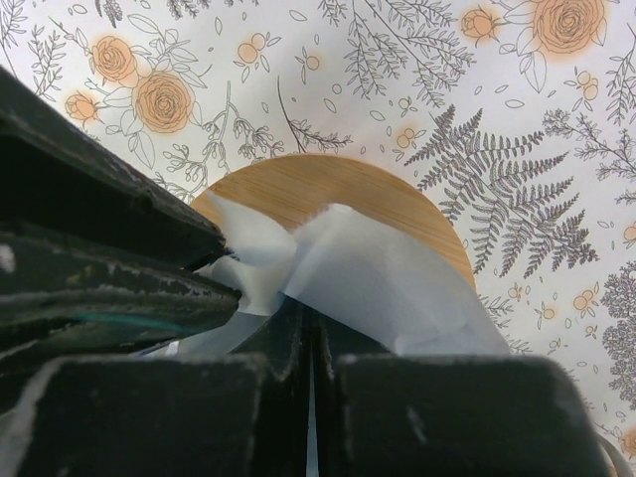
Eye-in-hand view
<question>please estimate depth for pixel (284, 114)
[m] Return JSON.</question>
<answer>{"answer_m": 0.259}</answer>
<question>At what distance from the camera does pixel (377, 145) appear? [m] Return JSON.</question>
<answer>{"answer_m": 0.264}</answer>
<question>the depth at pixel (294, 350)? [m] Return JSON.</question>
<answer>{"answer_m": 0.080}</answer>
